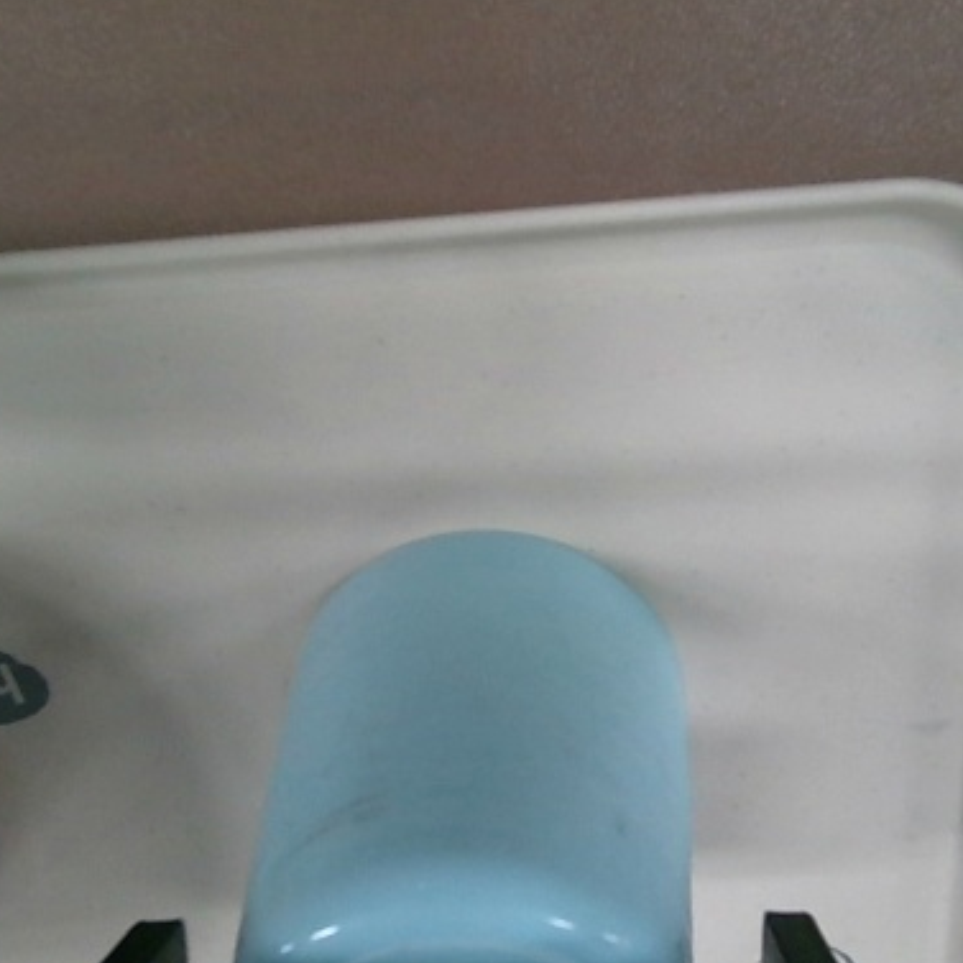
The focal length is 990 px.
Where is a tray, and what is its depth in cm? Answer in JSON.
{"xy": [83, 476], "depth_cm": 17.2}
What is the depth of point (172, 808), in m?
0.20
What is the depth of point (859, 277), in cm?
16.2
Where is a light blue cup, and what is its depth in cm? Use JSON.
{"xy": [463, 961], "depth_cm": 10.6}
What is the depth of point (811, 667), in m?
0.19
